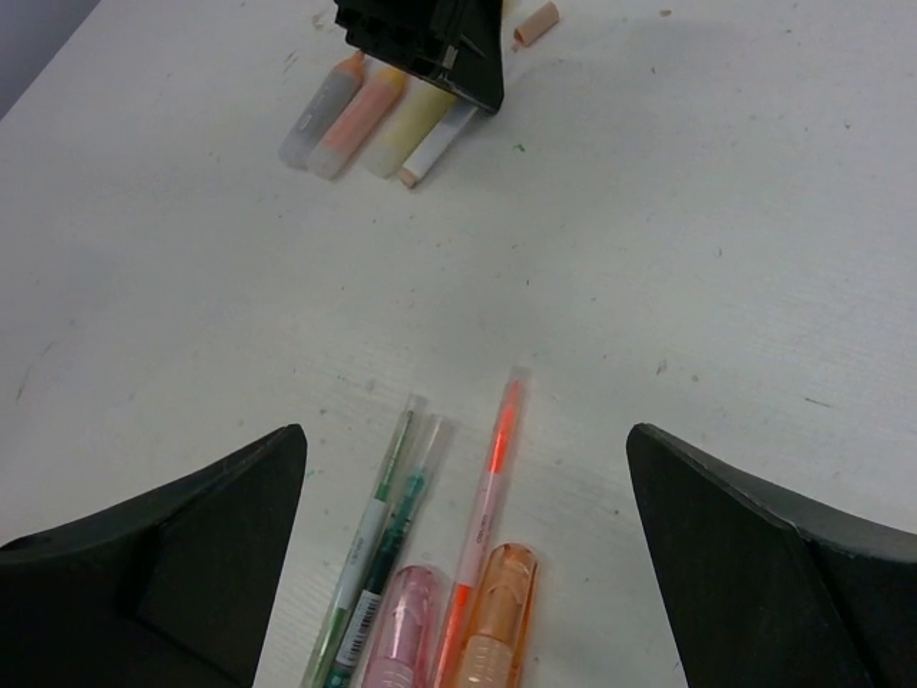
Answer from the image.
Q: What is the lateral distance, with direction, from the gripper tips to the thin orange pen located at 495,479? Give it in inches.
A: Best guess: 0.5 inches to the right.
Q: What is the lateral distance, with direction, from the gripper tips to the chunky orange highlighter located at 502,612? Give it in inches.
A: Best guess: 0.6 inches to the right.
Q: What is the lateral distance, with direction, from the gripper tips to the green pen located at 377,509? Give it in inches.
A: Best guess: 1.6 inches to the left.
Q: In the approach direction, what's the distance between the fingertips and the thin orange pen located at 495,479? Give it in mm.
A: Roughly 35 millimeters ahead of the tips.
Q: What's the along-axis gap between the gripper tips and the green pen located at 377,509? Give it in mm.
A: 28 millimeters in the pointing direction.
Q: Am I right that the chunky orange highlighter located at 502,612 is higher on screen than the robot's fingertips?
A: No.
